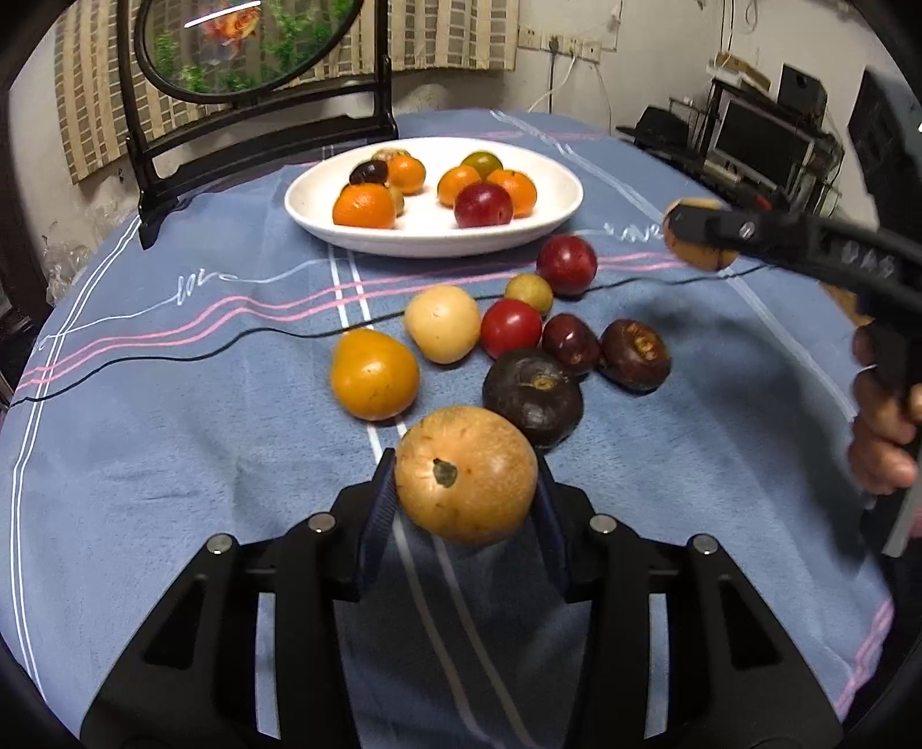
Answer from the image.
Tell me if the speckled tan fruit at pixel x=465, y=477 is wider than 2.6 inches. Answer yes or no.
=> No
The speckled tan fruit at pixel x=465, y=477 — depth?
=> 3.6 inches
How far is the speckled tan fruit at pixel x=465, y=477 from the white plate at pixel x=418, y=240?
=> 5.7 inches
